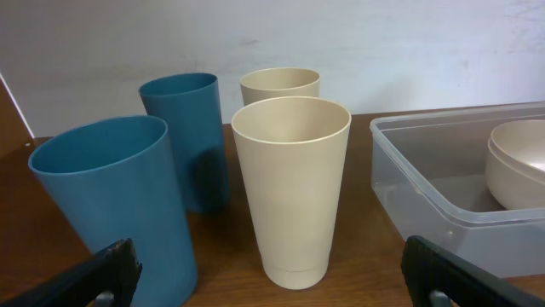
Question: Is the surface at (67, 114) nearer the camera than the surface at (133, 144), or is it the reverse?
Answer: surface at (133, 144)

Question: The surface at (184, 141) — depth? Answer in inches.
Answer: 12.2

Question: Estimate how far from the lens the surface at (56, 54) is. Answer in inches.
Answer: 21.5

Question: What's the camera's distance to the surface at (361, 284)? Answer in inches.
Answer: 10.6

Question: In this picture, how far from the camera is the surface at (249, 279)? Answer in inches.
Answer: 11.1

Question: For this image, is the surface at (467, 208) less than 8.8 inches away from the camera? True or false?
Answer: false

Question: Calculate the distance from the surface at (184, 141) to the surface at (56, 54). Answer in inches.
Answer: 17.7

